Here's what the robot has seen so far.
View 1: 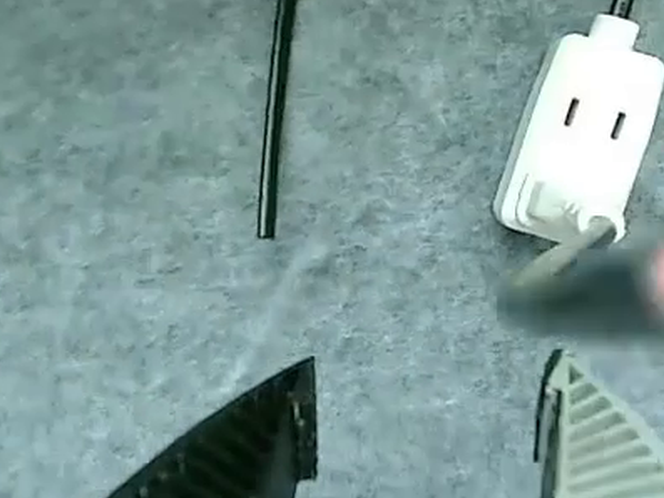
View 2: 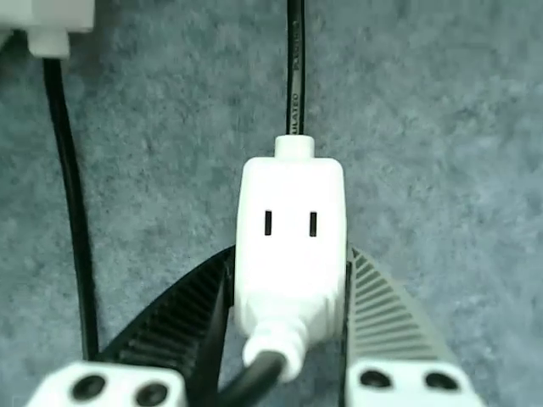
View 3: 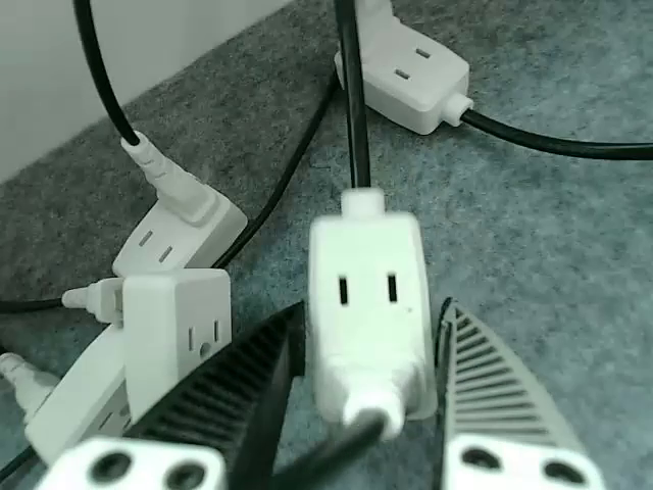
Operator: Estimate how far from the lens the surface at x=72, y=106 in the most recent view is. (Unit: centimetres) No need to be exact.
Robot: 23 cm
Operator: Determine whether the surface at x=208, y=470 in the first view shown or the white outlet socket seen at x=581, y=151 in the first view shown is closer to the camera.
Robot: the surface at x=208, y=470 in the first view shown
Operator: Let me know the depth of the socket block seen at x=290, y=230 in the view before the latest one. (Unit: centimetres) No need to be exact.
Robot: 11 cm
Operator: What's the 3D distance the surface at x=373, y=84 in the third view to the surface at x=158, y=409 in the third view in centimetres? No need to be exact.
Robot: 13 cm
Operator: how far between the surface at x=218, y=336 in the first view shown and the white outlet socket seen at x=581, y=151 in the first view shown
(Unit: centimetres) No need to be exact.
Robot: 11 cm
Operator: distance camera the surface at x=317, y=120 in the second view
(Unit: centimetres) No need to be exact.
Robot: 13 cm
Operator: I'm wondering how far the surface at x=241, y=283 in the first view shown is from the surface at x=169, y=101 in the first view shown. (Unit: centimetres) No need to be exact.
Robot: 5 cm
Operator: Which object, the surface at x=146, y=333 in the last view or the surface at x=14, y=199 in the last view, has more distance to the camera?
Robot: the surface at x=14, y=199 in the last view
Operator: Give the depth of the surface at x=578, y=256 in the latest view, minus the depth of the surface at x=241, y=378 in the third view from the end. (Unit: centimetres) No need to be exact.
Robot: -7 cm
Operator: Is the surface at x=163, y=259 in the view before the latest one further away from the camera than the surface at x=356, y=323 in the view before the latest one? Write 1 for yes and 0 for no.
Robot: 1
